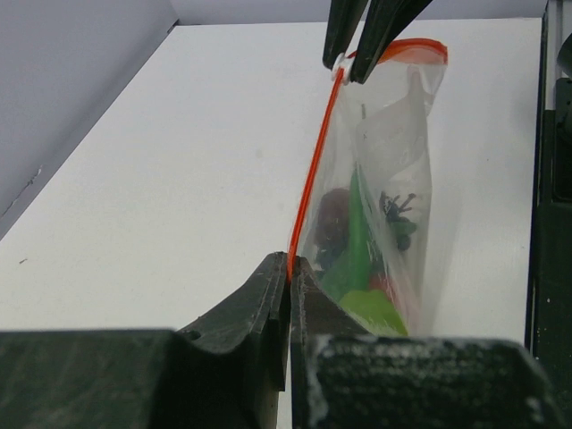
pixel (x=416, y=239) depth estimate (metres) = 0.41
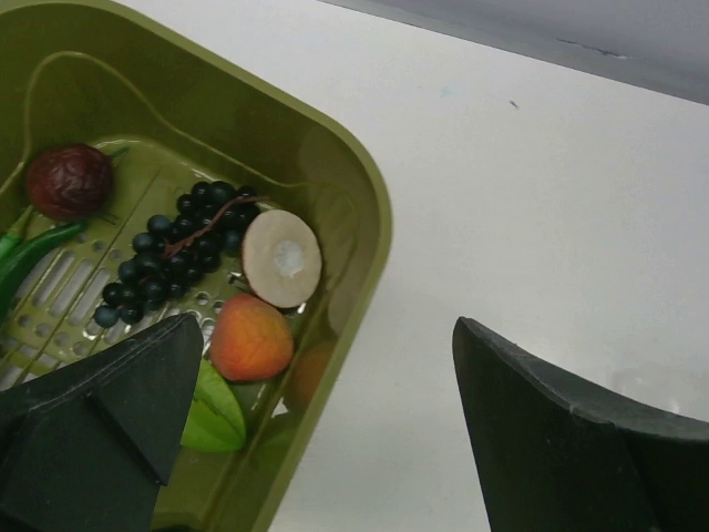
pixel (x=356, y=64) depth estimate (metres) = 0.52
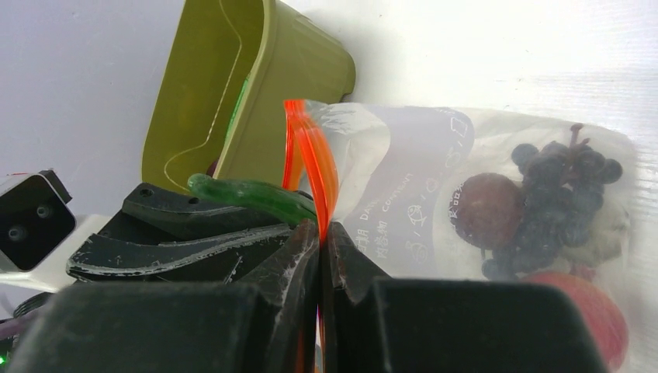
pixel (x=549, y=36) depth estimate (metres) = 0.31
